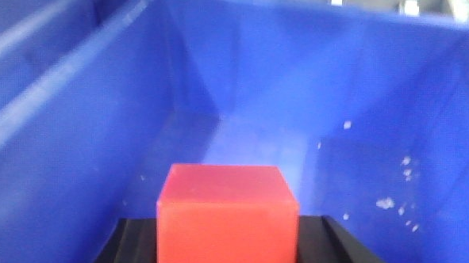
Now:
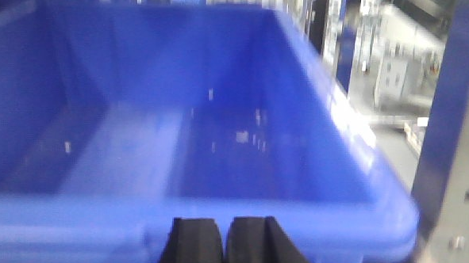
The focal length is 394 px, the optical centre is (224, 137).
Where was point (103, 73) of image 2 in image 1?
[218, 78]
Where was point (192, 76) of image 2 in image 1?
[328, 98]
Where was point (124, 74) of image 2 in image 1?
[243, 83]
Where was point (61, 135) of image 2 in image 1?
[163, 156]
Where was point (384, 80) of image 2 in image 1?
out of view
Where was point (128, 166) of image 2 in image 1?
hidden
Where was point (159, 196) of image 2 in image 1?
out of view
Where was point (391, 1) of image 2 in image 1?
out of view
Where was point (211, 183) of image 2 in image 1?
out of view
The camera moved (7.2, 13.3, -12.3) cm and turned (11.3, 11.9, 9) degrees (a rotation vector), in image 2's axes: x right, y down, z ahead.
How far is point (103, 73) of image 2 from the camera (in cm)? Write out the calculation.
In image 1: (218, 78)
Lens distortion: small
Without the rotation = (218, 78) rotated by (-11.3, -11.9, -9) degrees = (132, 164)
Parallax in y = 164 - 73 = 91 px
Pixels from centre = 164 - 137 = 27 px
Depth = (focal length * move down - pixels from centre * move ahead) / parallax = (394 * 13.3 - 27 * (-12.3)) / 91 = (5240.2 - (-332.1)) / 91 = 5572.3 / 91 = 61.2 cm
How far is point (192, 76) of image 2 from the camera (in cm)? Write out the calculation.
In image 1: (328, 98)
Lens distortion: small
Without the rotation = (328, 98) rotated by (-11.3, -11.9, -9) degrees = (243, 167)
Parallax in y = 167 - 76 = 91 px
Pixels from centre = 167 - 137 = 30 px
Depth = (focal length * move down - pixels from centre * move ahead) / parallax = (394 * 13.3 - 30 * (-12.3)) / 91 = (5240.2 - (-369)) / 91 = 5609.2 / 91 = 61.6 cm
